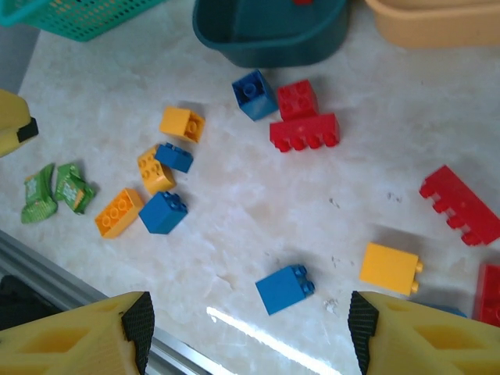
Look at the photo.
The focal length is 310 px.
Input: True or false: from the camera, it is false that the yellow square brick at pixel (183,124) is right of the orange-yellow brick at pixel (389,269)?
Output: True.
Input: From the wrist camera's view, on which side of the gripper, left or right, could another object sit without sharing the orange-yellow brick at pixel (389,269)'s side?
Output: Left.
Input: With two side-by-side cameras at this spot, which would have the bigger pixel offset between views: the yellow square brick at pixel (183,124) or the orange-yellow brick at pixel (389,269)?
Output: The orange-yellow brick.
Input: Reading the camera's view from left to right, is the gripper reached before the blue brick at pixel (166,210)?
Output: No.
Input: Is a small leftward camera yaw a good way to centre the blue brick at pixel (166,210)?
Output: Yes.
